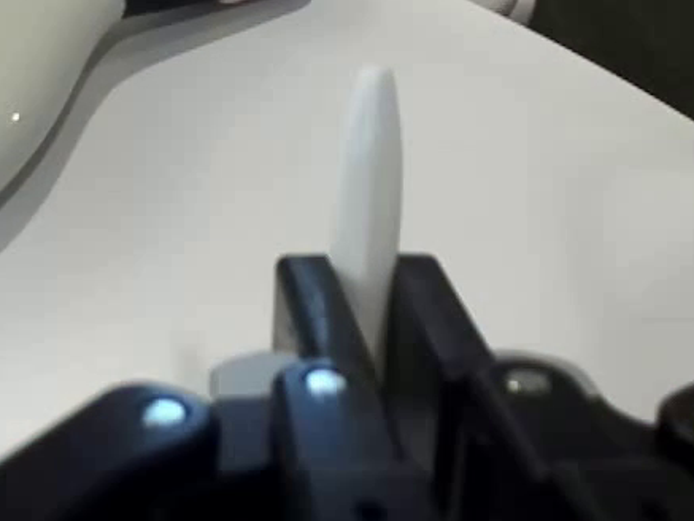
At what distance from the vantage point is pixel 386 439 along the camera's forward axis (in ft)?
0.396

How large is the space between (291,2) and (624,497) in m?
0.355

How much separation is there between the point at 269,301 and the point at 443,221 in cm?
6.9

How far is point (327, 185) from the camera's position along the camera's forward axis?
1.216 feet

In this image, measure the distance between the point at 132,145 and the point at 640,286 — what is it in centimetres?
16.0

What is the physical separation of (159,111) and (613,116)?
6.34 inches

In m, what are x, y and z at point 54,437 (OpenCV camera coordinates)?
(-0.029, 0.018, 0.114)

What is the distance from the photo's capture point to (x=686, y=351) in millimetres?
356

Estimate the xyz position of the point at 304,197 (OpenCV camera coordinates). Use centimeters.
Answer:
(-1.4, -2.0, 36.5)

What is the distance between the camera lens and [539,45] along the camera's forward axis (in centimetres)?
45.2

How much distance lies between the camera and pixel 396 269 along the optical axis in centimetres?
16.6

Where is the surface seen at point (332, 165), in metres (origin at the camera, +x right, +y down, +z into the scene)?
(-0.005, -0.031, 0.379)

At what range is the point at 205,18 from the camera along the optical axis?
0.418 metres

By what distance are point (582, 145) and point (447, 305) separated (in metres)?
0.270

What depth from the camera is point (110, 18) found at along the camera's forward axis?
371 mm

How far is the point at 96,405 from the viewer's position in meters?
0.121

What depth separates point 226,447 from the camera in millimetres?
125

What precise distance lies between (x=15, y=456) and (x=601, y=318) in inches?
10.53
